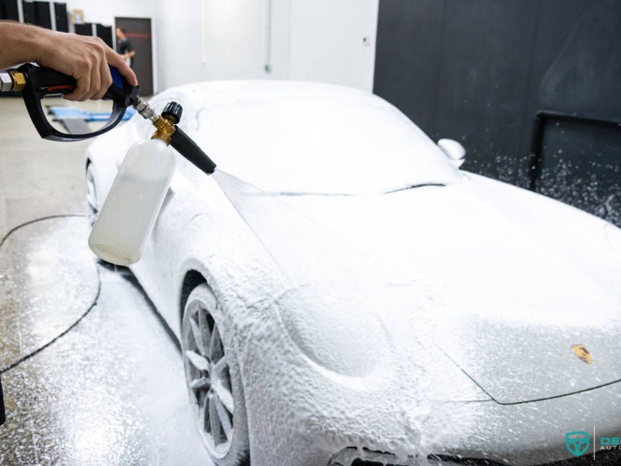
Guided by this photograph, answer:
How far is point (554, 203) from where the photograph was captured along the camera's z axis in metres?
2.27

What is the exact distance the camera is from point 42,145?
23.1 ft

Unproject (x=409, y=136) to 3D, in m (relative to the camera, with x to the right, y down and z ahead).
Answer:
(0.44, -0.43, 2.42)

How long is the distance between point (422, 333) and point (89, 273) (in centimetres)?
231

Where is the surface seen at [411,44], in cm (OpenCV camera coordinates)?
(100, -187, 537)

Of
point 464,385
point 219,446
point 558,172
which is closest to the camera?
point 464,385

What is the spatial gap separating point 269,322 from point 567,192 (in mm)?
3331

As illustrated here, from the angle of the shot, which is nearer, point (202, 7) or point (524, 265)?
point (524, 265)

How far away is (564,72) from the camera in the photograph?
154 inches

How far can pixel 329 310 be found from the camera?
1296 mm

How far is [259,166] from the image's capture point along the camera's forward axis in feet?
6.50

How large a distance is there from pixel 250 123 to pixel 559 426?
1545 millimetres

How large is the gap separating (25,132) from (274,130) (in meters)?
7.30

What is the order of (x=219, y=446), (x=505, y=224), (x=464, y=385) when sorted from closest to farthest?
(x=464, y=385)
(x=219, y=446)
(x=505, y=224)

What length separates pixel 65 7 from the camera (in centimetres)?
1448

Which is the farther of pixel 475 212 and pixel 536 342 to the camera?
pixel 475 212

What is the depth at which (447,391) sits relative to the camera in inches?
45.5

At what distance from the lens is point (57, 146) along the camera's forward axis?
276 inches

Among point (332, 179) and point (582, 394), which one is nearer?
point (582, 394)

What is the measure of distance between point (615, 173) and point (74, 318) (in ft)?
11.1

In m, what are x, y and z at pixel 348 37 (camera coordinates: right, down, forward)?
(0.43, -2.25, 6.23)

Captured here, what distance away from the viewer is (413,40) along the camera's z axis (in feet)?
17.5

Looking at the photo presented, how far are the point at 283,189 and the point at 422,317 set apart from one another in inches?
29.7
